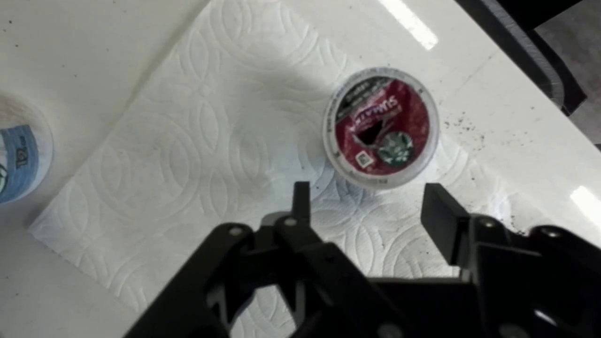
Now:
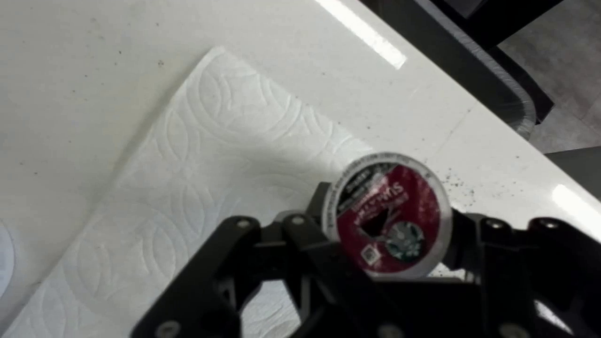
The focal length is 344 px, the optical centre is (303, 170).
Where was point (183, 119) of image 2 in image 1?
[206, 39]
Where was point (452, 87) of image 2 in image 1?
[474, 31]
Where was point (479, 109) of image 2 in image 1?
[499, 55]
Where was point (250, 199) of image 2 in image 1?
[262, 122]
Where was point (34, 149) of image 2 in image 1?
[65, 55]
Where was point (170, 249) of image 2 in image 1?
[184, 161]
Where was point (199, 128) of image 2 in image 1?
[220, 49]
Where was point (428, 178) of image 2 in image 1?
moved
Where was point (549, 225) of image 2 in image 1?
on the gripper
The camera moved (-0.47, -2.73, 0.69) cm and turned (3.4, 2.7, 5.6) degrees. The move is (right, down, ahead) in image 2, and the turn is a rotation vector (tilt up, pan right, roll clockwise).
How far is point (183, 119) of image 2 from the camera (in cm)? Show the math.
Match in image 1: (206, 39)
Lens distortion: small
With the camera's turn undone = (206, 39) rotated by (-3.4, -2.7, -5.6) degrees = (179, 71)
Parallax in y = 71 - 119 = -48 px
Pixels from centre = 71 - 170 = -99 px
Depth = (focal length * move down - pixels from centre * move ahead) / parallax = (344 * (-2.73) - (-99) * 0.69) / (-48) = (-939.12 - (-68.31)) / (-48) = -870.81 / (-48) = 18.1 cm
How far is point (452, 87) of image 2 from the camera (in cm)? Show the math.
Match in image 1: (474, 31)
Lens distortion: small
With the camera's turn undone = (474, 31) rotated by (-3.4, -2.7, -5.6) degrees = (438, 42)
Parallax in y = 42 - 87 = -45 px
Pixels from centre = 42 - 170 = -128 px
Depth = (focal length * move down - pixels from centre * move ahead) / parallax = (344 * (-2.73) - (-128) * 0.69) / (-45) = (-939.12 - (-88.32)) / (-45) = -850.8 / (-45) = 18.9 cm
